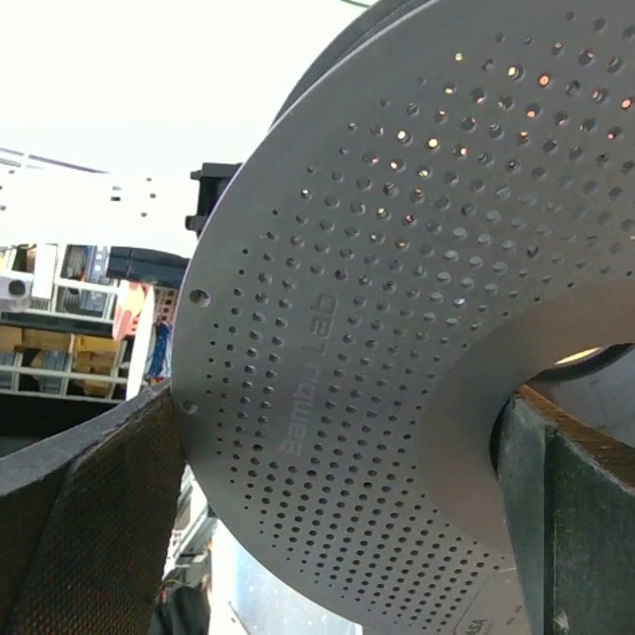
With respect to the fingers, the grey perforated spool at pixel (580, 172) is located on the right.
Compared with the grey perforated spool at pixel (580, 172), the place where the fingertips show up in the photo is lower.
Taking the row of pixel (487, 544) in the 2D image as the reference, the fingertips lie above it.
